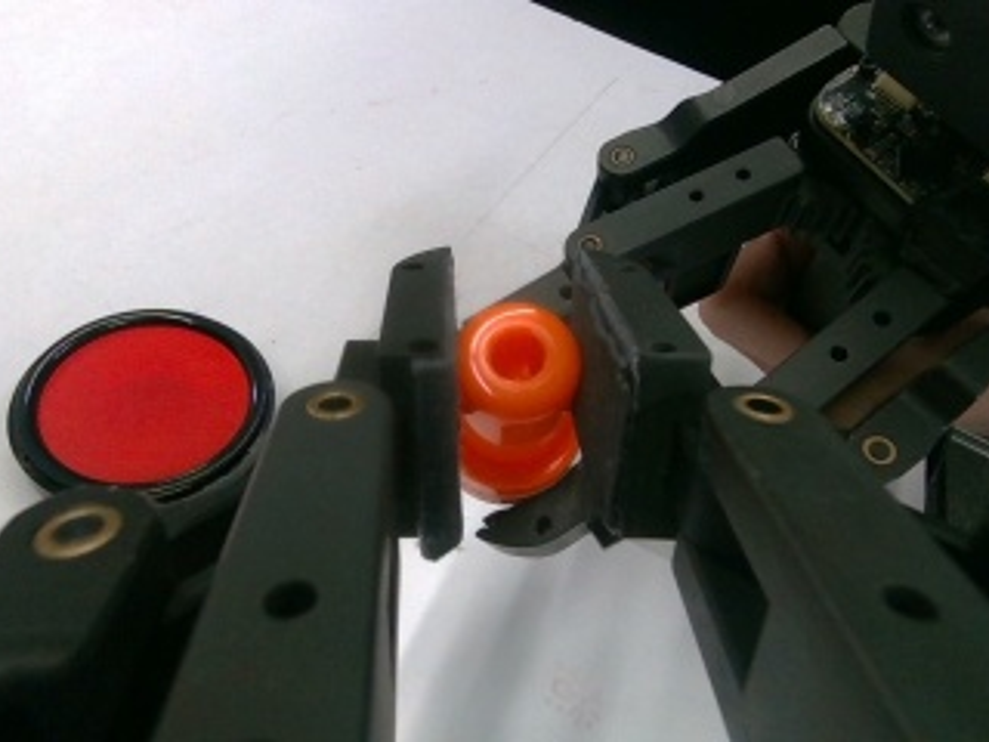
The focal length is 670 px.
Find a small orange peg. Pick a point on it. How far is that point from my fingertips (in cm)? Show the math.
Where the fingertips would meet: pixel (496, 342), depth ≈ 10.8 cm
Small orange peg: pixel (517, 350), depth ≈ 10.4 cm
Ahead = object depth - fingertip depth = 10.4 - 10.8 = -0.4 cm
Right of the fingertips ≈ 0.3 cm
Down from the fingertips ≈ 0.1 cm
Distance = √(ahead² + right² + down²) = √((-0.4)² + 0.3² + 0.1²) = 0.5 cm
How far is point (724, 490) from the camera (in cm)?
7.2
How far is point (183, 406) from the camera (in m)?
0.19
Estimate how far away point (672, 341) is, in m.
0.08
